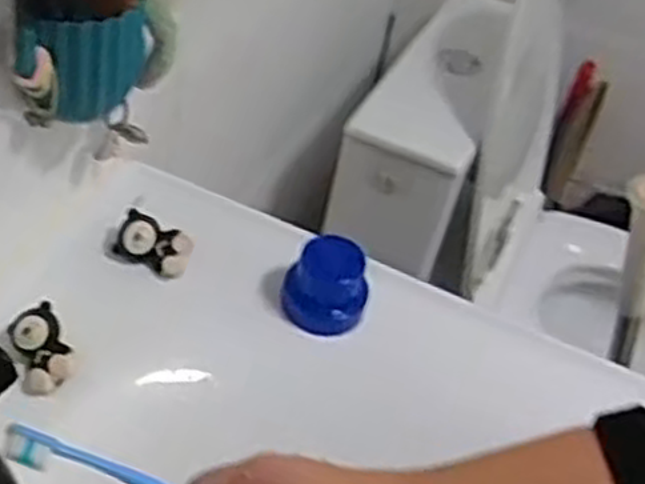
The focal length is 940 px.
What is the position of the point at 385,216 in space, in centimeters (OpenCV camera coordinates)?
(7.0, -3.0, 113.8)

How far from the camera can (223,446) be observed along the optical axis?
0.669 metres

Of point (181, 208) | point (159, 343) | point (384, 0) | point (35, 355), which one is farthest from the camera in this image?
point (384, 0)

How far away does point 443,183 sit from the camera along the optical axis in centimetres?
107.7

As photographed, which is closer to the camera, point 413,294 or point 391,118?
point 413,294

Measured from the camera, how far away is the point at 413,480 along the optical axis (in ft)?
1.364

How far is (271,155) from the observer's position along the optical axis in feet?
5.168

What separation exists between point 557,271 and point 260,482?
1137 millimetres

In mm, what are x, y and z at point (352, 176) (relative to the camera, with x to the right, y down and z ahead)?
(31, -76, 1125)

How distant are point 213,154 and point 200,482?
1.133 metres

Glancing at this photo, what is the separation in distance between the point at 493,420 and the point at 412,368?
0.066 meters

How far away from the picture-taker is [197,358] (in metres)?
0.659

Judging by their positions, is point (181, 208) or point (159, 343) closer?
point (159, 343)

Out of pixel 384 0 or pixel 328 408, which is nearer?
pixel 328 408

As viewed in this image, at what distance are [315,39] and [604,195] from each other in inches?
23.72

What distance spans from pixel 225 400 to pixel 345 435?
9.0 cm

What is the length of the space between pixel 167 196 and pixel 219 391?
0.163 m

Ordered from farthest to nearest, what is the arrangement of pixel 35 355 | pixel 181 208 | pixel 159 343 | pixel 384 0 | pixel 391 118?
1. pixel 384 0
2. pixel 391 118
3. pixel 181 208
4. pixel 159 343
5. pixel 35 355

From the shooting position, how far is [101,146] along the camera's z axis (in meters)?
0.674

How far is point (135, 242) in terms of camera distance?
0.680 metres

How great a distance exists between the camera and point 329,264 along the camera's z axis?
0.675 m

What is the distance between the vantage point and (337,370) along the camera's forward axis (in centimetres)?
67.8

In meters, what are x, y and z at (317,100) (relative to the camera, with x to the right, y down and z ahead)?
(-0.011, -0.223, 1.516)
